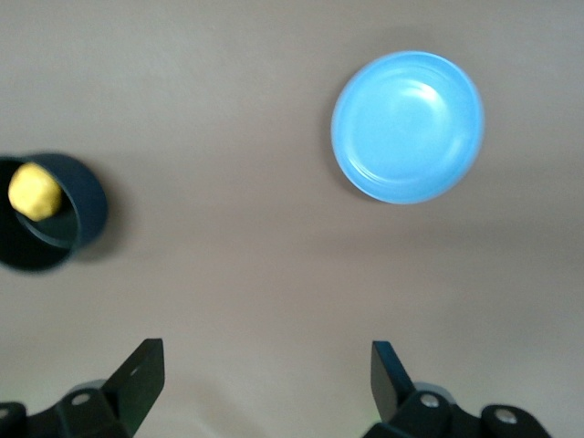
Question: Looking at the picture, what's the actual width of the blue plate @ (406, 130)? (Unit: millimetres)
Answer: The blue plate @ (406, 130): about 207 millimetres.

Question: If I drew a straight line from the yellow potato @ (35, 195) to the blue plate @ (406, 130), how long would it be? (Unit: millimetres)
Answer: It's about 533 millimetres.

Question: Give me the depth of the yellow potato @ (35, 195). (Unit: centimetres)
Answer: It's about 49.6 centimetres away.

